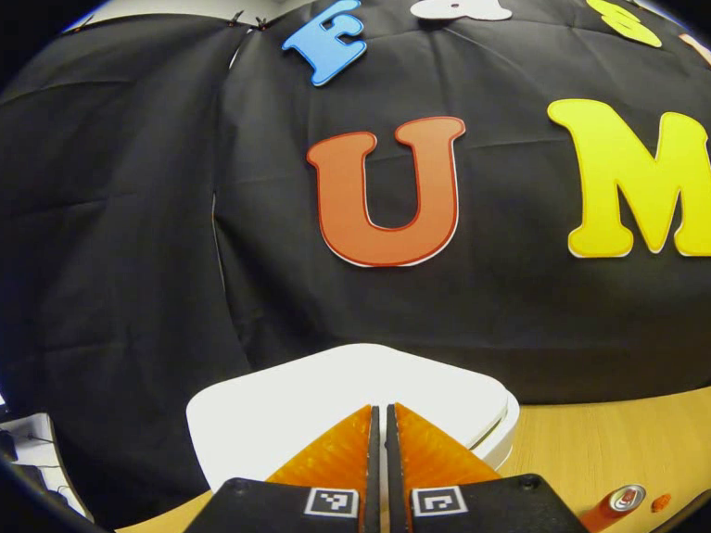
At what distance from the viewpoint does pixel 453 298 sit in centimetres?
46.8

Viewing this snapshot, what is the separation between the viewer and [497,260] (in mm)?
426

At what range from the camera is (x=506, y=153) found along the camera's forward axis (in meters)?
0.40

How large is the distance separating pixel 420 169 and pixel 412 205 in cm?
7.5

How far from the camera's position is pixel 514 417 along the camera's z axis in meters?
0.14

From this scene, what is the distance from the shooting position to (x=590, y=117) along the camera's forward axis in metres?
0.30

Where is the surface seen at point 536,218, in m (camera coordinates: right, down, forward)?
(0.272, -0.090, 0.386)

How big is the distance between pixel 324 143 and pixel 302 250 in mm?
256

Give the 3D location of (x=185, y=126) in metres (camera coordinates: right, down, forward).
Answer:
(-0.432, -0.401, 0.575)

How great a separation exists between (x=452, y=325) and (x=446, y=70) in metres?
0.55

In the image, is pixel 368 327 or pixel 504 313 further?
pixel 368 327

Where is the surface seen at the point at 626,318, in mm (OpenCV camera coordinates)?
(428, 85, 318)

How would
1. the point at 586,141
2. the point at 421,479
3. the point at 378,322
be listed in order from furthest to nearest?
1. the point at 378,322
2. the point at 586,141
3. the point at 421,479

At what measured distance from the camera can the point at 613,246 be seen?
1.044 feet

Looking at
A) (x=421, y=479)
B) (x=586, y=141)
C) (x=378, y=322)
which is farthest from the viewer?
(x=378, y=322)

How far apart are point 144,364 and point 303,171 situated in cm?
60.6

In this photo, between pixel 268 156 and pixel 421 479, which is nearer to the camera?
pixel 421 479

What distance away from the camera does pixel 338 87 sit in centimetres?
55.4

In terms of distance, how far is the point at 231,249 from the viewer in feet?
2.10

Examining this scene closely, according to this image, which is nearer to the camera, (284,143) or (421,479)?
(421,479)

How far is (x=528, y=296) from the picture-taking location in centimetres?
40.4

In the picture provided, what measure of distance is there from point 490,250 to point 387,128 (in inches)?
12.67

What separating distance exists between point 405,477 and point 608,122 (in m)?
0.56
